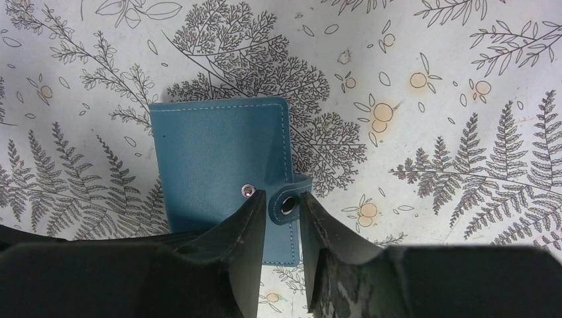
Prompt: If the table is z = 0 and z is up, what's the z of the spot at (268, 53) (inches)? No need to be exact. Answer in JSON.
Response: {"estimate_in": 0}

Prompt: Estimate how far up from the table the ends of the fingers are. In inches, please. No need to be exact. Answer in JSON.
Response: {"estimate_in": 1}

